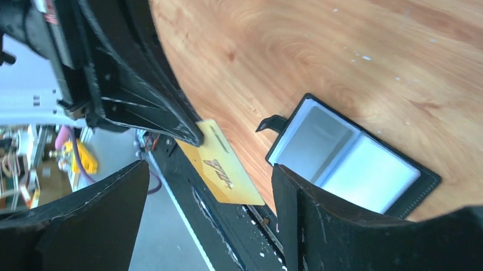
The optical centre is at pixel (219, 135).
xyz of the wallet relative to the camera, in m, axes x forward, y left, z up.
[0.288, -0.117, -0.015]
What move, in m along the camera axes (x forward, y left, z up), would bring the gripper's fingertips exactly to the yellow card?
[0.059, -0.001, -0.001]
